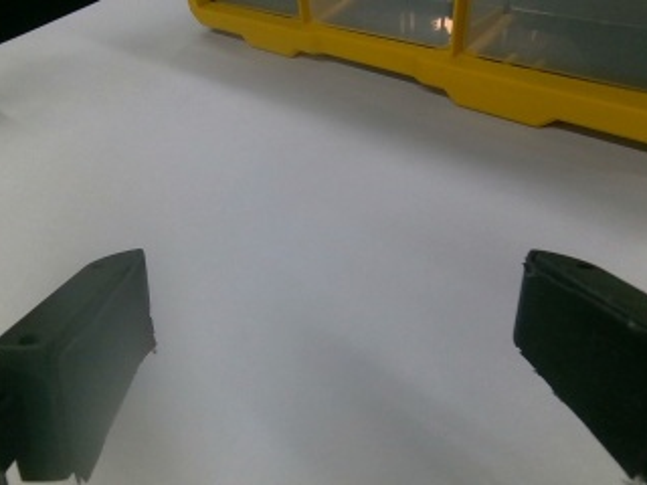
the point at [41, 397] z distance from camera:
2.3 in.
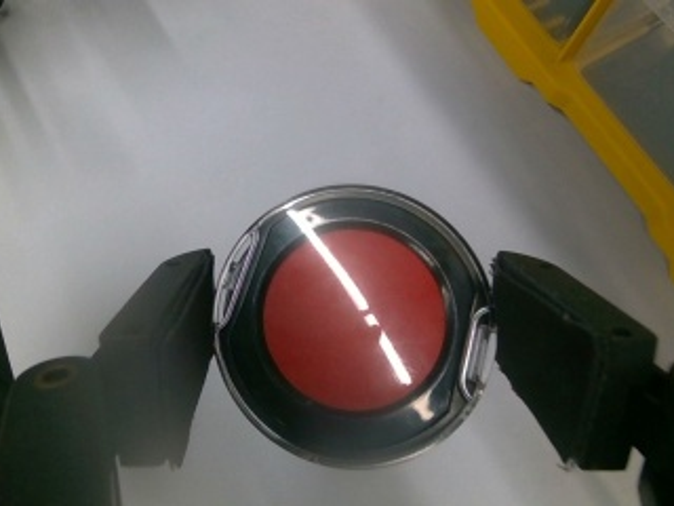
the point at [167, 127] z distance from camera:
11.3 in.
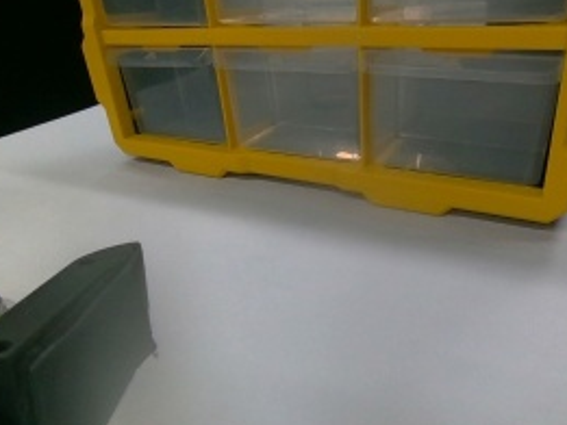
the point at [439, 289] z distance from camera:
9.7 in.
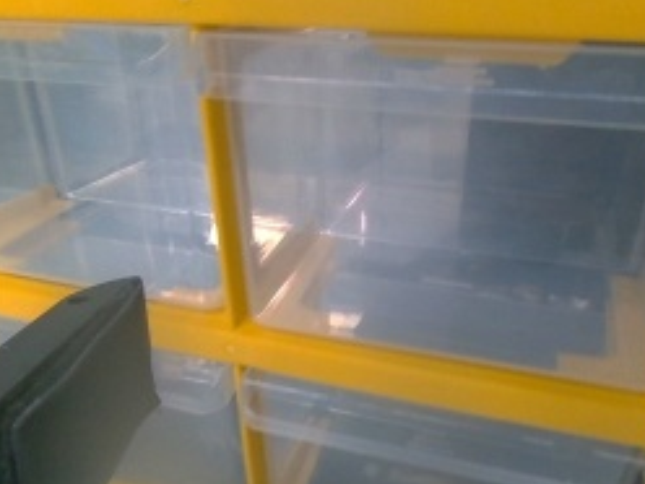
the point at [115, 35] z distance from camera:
5.3 in.
